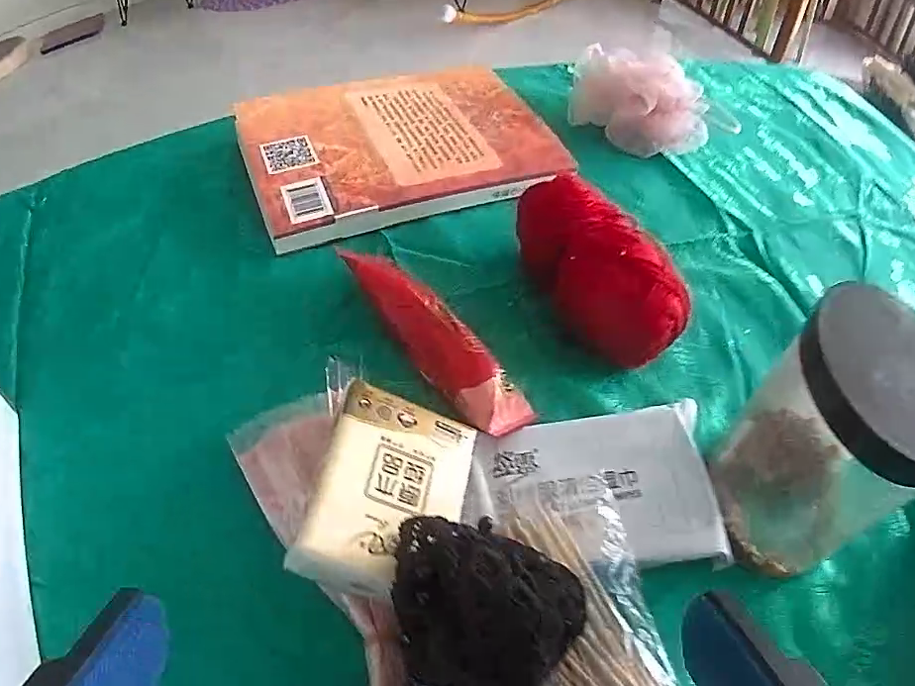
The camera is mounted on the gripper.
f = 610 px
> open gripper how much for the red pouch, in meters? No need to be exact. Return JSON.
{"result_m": 0.03}
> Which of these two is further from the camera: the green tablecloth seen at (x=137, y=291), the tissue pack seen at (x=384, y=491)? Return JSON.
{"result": "green tablecloth"}
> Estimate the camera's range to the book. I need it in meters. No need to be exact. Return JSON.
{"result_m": 0.36}
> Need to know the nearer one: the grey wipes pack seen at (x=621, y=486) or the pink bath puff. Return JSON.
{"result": "grey wipes pack"}
